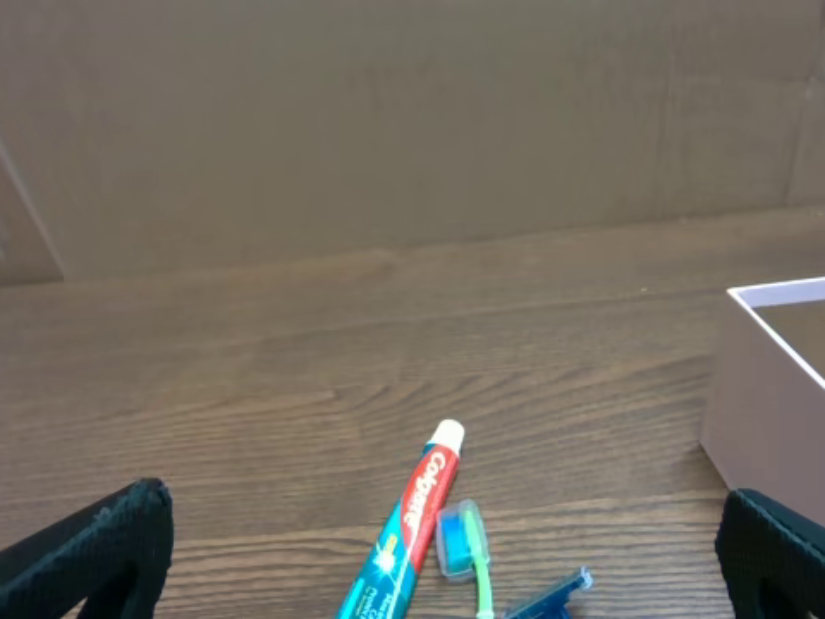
Q: Tell me the along-axis distance from the gripper's tips to the tube. Use centimeters.
A: 11.3
Q: How far must I translate sideways so my jaws align with the tube in centimeters?
A: left by 2.3
